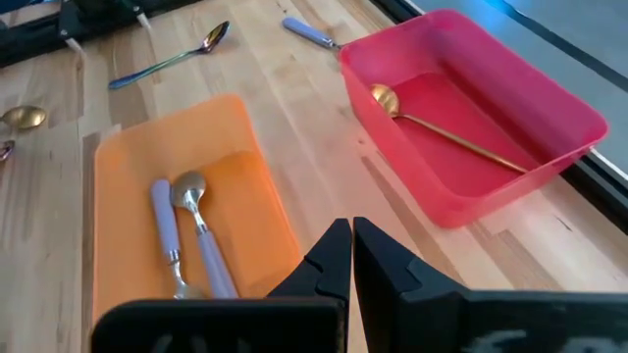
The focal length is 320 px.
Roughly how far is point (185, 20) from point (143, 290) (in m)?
0.410

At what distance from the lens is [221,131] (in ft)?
0.980

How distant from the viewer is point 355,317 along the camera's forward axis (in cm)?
22.8

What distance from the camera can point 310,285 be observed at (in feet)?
0.202

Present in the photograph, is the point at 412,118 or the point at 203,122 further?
the point at 412,118

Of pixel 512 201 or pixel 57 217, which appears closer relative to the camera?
pixel 512 201

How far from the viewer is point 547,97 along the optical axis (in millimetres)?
243

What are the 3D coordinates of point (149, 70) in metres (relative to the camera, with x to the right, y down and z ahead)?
(-0.228, -0.142, 0.423)

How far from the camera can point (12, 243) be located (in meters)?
0.299

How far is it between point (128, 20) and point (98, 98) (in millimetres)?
156

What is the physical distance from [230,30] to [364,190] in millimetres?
322

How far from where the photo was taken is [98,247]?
0.210 m

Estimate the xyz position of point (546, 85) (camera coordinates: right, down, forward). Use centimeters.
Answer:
(17.3, -6.9, 24.1)

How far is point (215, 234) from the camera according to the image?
27.8 centimetres

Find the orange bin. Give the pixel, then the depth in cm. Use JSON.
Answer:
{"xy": [128, 147], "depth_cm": 27.6}

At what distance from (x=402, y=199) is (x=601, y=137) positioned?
14.0 centimetres

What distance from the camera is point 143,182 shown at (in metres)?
0.296

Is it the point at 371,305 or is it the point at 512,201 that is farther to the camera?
the point at 512,201
